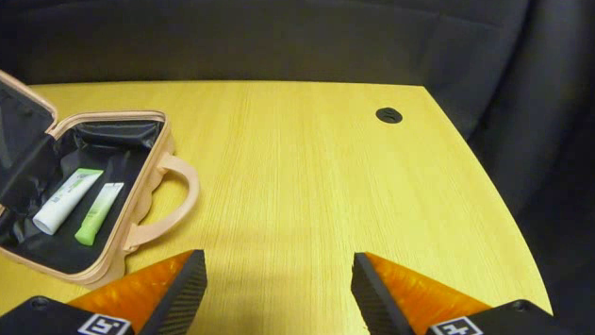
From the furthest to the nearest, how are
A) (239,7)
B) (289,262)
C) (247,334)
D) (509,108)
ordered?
(509,108)
(239,7)
(289,262)
(247,334)

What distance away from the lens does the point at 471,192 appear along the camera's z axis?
436 mm

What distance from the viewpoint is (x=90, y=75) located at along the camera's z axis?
1.798 feet

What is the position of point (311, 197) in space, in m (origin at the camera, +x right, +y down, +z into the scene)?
(0.020, 0.049, 0.424)

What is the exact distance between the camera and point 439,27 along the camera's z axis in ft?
1.770

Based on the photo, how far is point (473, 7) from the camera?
1.623 ft

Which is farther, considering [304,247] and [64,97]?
[64,97]

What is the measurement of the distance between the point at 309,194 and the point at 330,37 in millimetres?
360

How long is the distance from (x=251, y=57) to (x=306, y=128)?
0.209 metres

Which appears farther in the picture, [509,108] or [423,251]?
[509,108]

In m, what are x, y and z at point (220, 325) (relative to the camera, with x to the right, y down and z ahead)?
(-0.078, 0.196, 0.277)

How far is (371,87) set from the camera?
2.177ft

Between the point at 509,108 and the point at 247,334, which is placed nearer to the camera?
the point at 247,334

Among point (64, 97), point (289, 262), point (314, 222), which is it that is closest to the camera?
point (289, 262)

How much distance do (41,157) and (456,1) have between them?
0.855 meters

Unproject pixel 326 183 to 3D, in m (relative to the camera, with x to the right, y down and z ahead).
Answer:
(0.043, 0.027, 0.445)

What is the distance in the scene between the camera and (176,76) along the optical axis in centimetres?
59.4

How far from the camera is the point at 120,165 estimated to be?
1.393 ft

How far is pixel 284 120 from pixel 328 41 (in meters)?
0.207

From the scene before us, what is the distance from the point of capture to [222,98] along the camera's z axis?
60.0cm

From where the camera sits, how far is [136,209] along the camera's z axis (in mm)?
331

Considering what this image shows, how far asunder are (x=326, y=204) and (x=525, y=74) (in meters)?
0.661

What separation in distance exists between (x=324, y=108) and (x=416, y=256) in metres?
0.366
